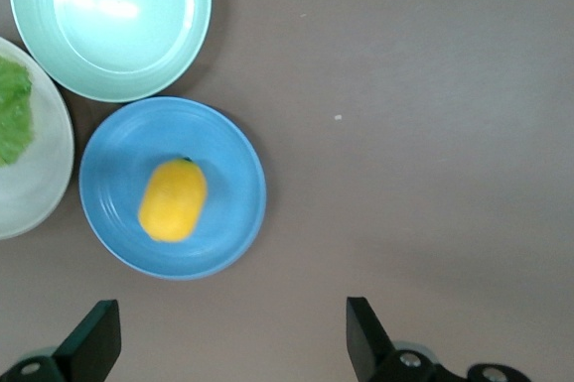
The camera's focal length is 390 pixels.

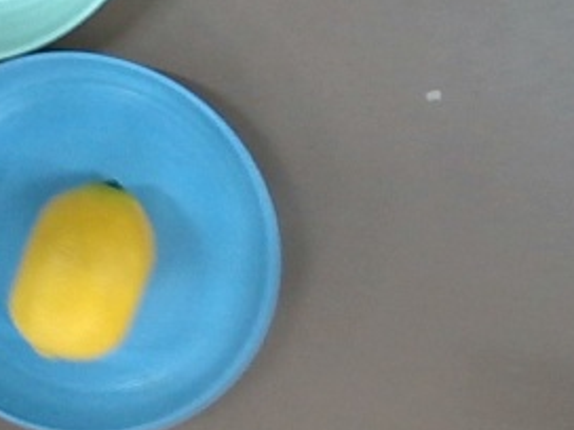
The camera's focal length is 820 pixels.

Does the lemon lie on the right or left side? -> left
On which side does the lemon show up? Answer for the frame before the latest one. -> left
